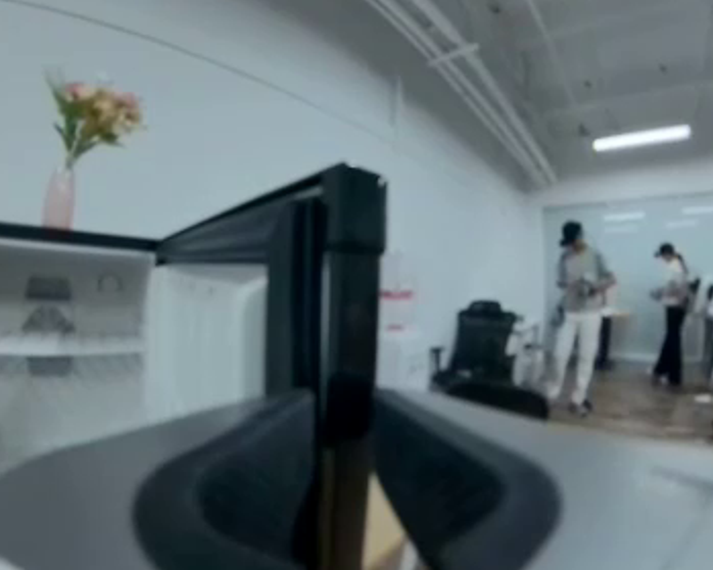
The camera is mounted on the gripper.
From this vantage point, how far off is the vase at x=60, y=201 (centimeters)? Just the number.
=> 40.2
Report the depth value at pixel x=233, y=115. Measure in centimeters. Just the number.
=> 121.8
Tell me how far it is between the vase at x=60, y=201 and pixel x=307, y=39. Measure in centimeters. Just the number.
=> 175.3
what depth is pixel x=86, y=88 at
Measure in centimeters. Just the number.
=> 36.8
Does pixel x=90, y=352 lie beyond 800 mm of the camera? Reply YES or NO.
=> NO
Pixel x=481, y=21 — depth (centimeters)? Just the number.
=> 222.3
